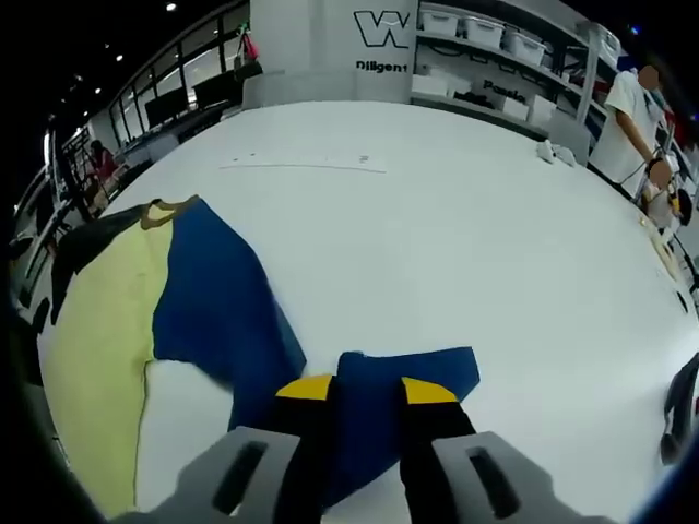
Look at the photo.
The camera depth at the table located at [493, 219] is 9in.
Between the thin white strip located at [306, 165] and the blue sleeve located at [218, 306], the greater distance from the camera belongs to the thin white strip.
The z-distance from the camera to the point at [469, 265] is 7in.
Checking the point at [453, 98] against the point at [298, 162], the one with less depth is the point at [298, 162].
